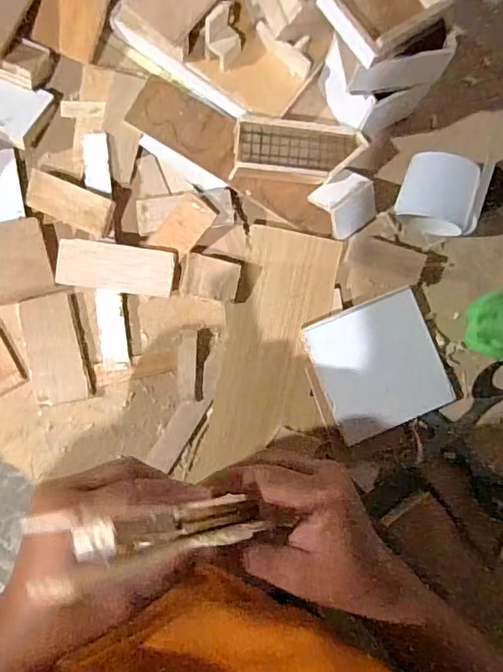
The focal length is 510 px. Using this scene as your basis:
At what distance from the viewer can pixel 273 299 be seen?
17.25 inches

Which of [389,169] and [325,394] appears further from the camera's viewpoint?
[389,169]

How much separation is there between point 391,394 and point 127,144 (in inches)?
12.03

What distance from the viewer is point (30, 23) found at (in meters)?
0.442

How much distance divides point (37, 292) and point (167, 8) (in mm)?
249

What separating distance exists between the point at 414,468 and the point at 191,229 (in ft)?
0.876

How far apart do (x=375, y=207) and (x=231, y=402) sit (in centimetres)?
21.0

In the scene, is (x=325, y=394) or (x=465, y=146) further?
(x=465, y=146)

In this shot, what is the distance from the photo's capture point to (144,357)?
0.432 metres

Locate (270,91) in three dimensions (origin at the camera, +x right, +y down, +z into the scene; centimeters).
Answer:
(1.4, -20.7, 45.5)

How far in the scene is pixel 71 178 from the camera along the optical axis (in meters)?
0.444

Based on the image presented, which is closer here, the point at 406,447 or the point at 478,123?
the point at 406,447

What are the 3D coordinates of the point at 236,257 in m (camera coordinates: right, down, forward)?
(-0.015, -0.066, 0.438)

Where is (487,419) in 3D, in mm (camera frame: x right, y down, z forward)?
(195, 71, 452)

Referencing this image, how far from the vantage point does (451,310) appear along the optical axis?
459 millimetres

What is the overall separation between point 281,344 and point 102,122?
0.243 meters

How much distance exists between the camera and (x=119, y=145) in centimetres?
43.7

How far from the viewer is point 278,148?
0.436 metres

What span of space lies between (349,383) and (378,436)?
0.050 m

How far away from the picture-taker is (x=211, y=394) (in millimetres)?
428

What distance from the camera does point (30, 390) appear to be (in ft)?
1.367
